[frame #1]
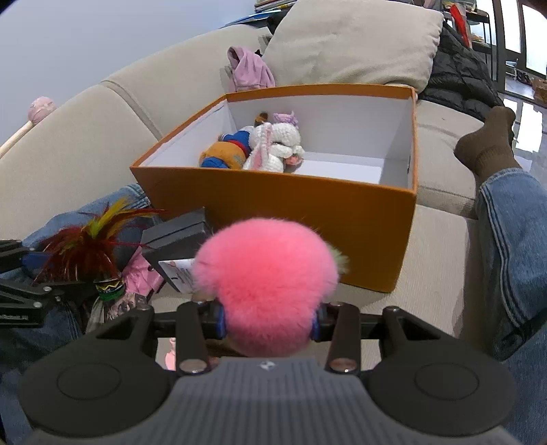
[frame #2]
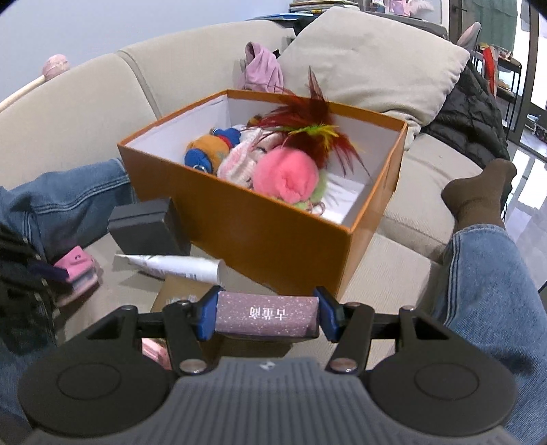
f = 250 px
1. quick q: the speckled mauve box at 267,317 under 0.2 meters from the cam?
Yes
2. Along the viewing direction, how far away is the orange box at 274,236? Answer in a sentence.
In this image, the depth of the orange box at 274,236 is roughly 0.189 meters.
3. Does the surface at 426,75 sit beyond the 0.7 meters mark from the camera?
No
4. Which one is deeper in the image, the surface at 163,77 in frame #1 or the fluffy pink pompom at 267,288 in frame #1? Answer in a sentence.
As for the fluffy pink pompom at 267,288 in frame #1 and the surface at 163,77 in frame #1, the farther away is the surface at 163,77 in frame #1.
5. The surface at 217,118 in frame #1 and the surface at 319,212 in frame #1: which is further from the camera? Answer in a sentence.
Between the surface at 217,118 in frame #1 and the surface at 319,212 in frame #1, the one lying at greater depth is the surface at 217,118 in frame #1.
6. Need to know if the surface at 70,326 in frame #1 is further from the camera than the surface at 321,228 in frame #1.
Yes
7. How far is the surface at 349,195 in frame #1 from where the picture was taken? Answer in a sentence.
Looking through the camera, the surface at 349,195 in frame #1 is about 0.154 meters away.
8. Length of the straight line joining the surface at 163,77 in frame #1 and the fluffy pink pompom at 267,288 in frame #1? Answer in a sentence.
The segment joining the surface at 163,77 in frame #1 and the fluffy pink pompom at 267,288 in frame #1 has a length of 0.588 meters.
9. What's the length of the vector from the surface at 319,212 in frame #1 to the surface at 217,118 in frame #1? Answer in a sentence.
The distance separating the surface at 319,212 in frame #1 and the surface at 217,118 in frame #1 is roughly 0.289 meters.
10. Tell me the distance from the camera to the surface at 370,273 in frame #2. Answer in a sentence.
Seen from the camera, the surface at 370,273 in frame #2 lies at a depth of 0.264 meters.
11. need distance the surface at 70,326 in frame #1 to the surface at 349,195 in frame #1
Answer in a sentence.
The distance from the surface at 70,326 in frame #1 to the surface at 349,195 in frame #1 is 0.338 meters.
